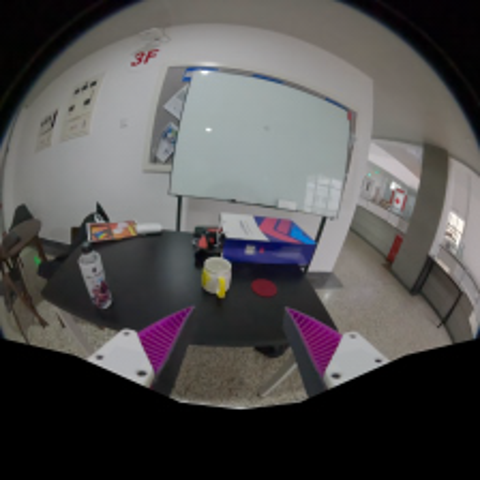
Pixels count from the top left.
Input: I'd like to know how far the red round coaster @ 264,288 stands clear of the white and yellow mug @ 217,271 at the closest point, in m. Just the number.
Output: 0.094
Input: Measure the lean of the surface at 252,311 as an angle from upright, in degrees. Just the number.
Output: 90
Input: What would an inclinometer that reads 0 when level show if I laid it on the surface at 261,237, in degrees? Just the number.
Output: 4
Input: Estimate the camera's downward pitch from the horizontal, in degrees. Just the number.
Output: 24
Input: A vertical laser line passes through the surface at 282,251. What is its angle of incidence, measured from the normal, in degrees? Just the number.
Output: 89
